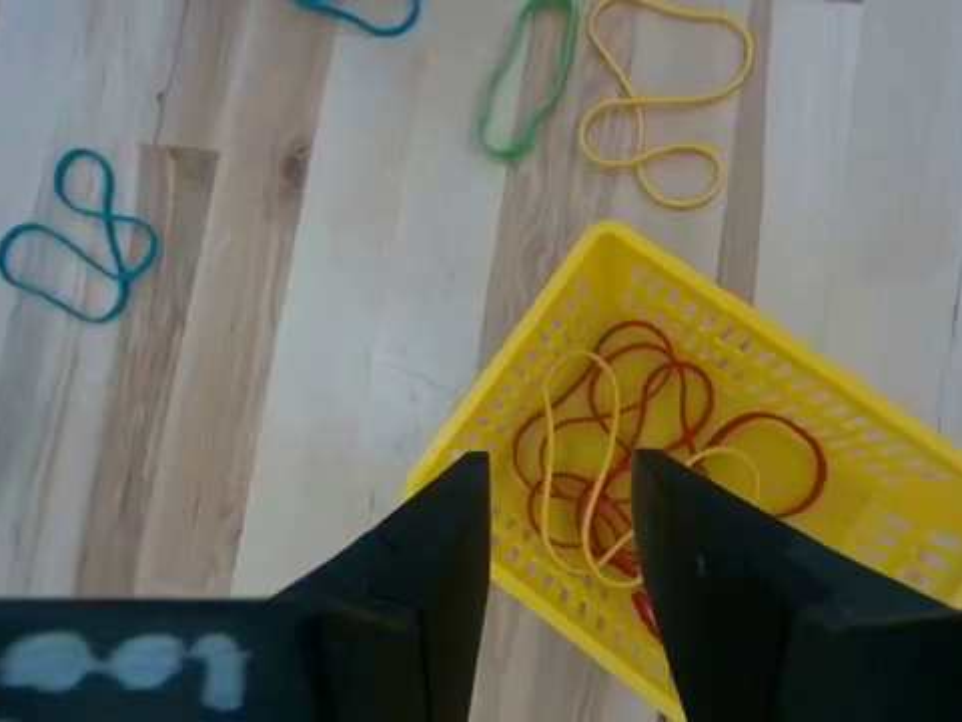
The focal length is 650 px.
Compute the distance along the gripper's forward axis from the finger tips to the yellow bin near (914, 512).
9.3 centimetres
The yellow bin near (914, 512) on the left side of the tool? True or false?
false
